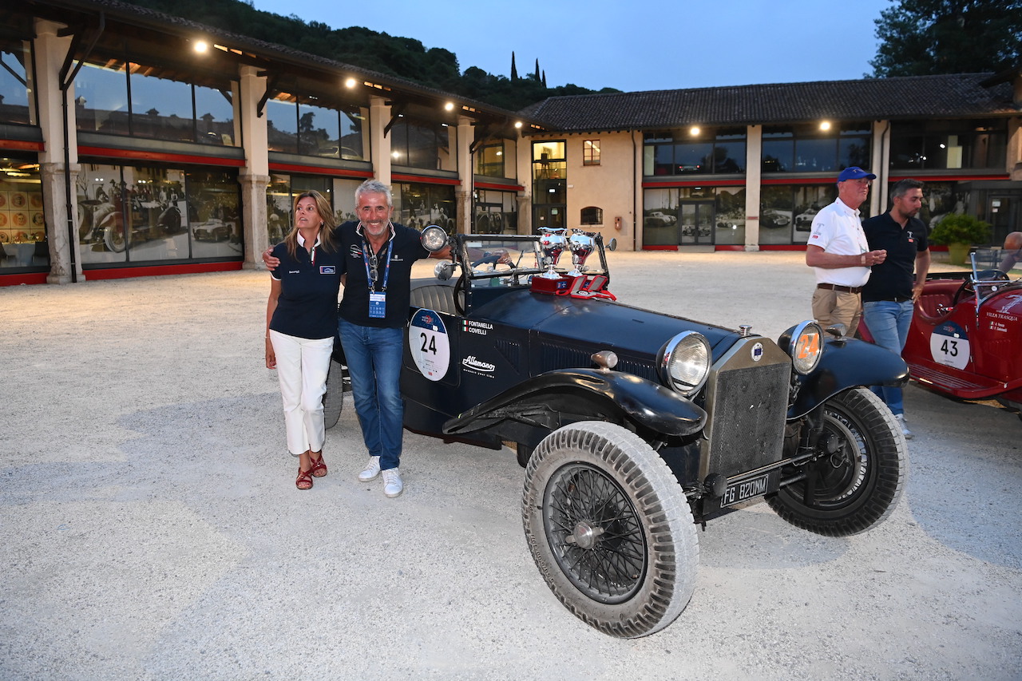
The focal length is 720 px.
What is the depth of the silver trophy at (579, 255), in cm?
455.5
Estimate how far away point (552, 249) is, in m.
4.574
